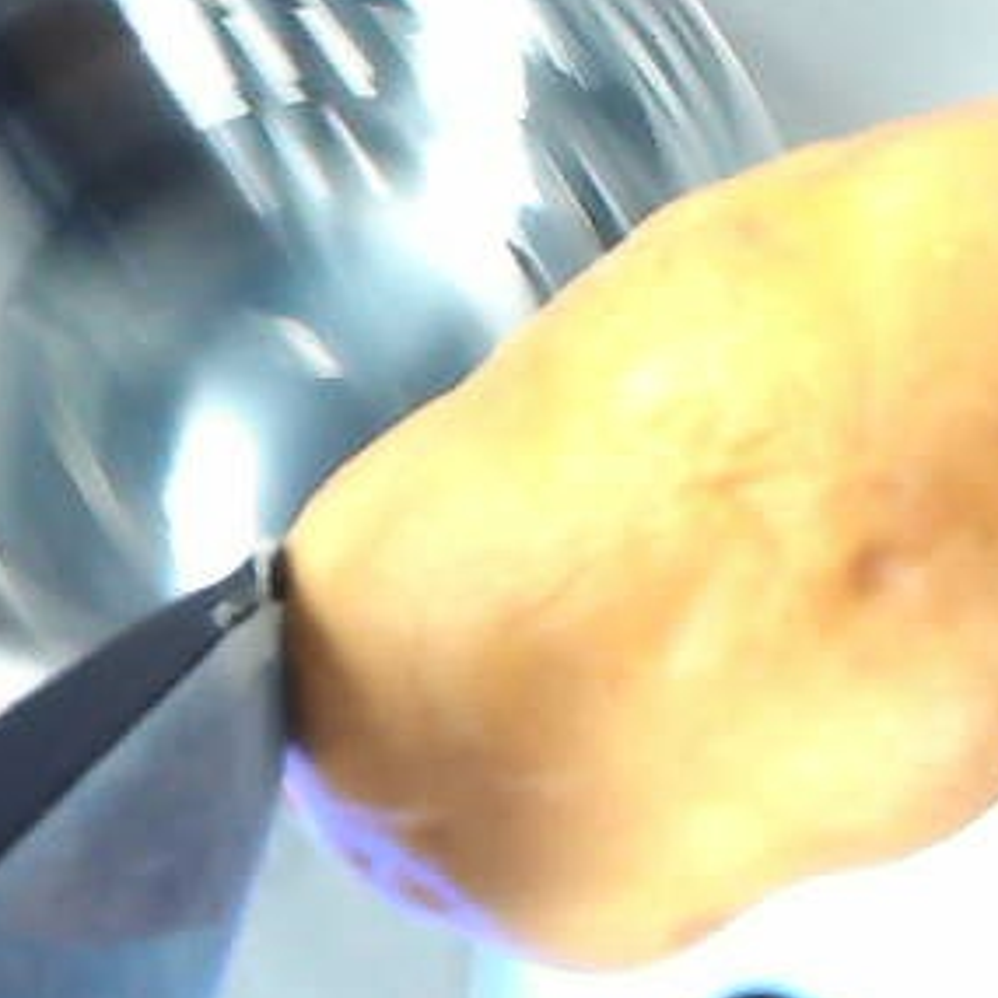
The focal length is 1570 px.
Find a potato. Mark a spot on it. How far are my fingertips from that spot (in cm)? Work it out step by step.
Where the fingertips would meet: at (733, 586), depth ≈ 13.4 cm
Potato: at (751, 569), depth ≈ 10.7 cm
Forward = object depth − fingertip depth = 10.7 − 13.4 = -2.7 cm
Right of the fingertips ≈ 0.1 cm
Down from the fingertips ≈ -0.6 cm
Straight-line distance = √(forward² + right² + down²) = √((-2.7)² + 0.1² + (-0.6)²) = 2.8 cm
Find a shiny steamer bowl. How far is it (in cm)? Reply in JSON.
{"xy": [197, 155], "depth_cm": 44.3}
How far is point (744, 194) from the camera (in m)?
0.127
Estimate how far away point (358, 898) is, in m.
0.429
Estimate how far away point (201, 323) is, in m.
0.455
